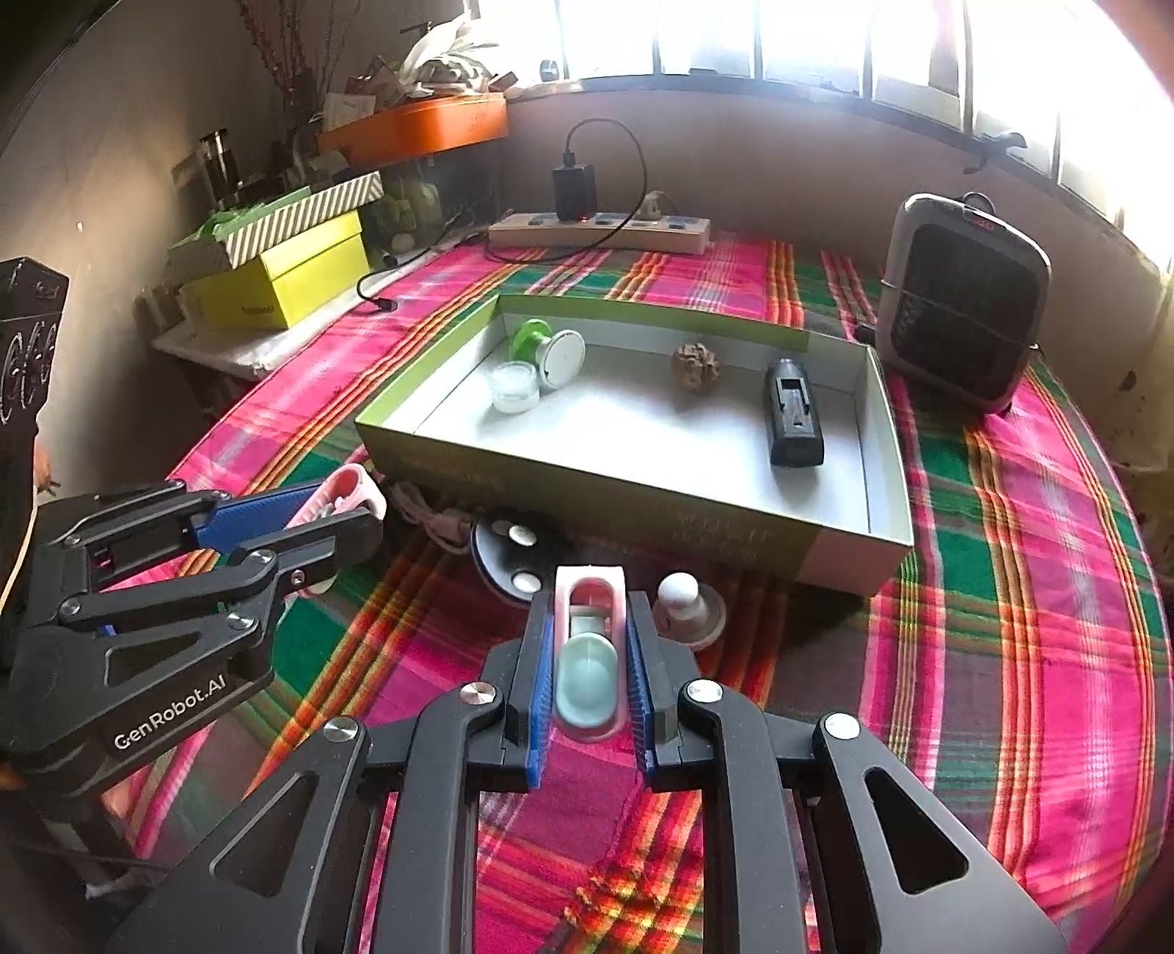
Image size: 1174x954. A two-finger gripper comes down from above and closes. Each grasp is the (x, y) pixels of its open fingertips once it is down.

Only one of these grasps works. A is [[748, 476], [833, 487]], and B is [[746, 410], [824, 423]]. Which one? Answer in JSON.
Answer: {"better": "B", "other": "slips"}

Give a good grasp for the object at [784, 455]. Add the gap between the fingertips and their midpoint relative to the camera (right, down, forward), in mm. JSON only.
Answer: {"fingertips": [[745, 418], [828, 429]], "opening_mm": 46, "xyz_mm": [106, -35, 216]}

